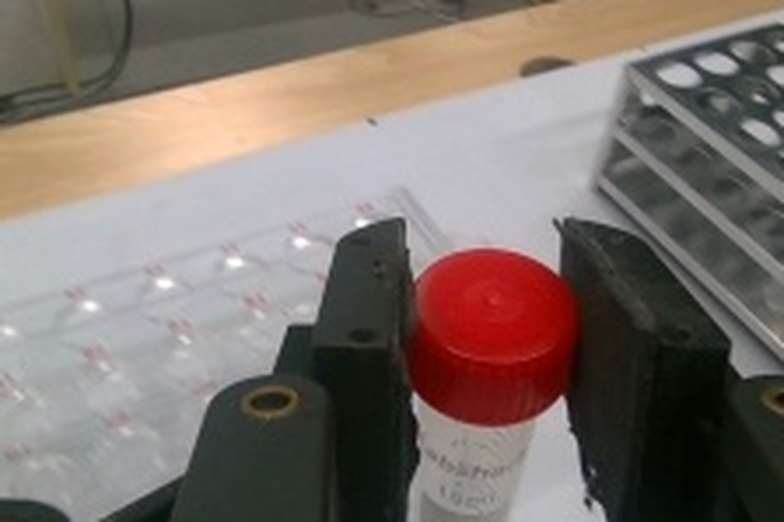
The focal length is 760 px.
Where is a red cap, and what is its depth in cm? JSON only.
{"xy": [491, 352], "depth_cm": 9.1}
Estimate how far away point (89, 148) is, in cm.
41.7
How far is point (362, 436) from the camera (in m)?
0.078
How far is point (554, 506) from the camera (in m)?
0.269
